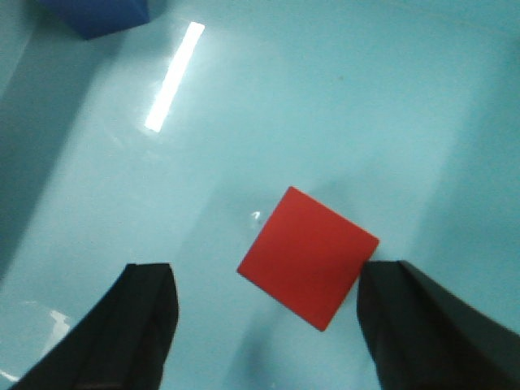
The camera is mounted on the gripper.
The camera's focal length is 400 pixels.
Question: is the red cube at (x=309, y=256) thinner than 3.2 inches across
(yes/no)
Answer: yes

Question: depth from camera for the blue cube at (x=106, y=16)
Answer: 19.2 centimeters

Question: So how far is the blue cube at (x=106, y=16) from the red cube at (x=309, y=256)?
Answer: 14.8 centimeters

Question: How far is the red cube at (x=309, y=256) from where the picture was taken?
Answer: 13.4 centimeters

